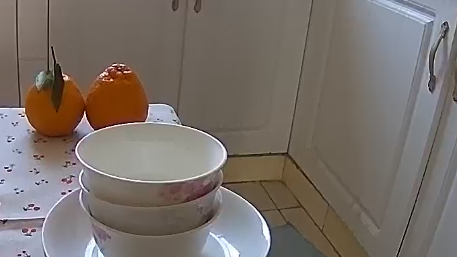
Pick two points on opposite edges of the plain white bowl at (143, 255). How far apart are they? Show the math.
Physical size ≈ 7.9 cm
Edges: (99, 247), (206, 239)
Apparent size = √((206 − 99)² + (247 − 239)²) = 107 px
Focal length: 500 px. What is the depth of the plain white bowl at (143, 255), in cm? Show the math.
Distance from the camera = focal length × physical size / apparent size = 500 × 7.9 / 107 = 36.9 cm
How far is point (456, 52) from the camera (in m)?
0.88
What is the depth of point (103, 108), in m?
0.60
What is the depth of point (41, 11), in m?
1.20
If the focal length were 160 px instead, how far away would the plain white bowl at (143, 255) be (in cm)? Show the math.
Distance from the camera = focal length × physical size / apparent size = 160 × 7.9 / 107 = 11.8 cm
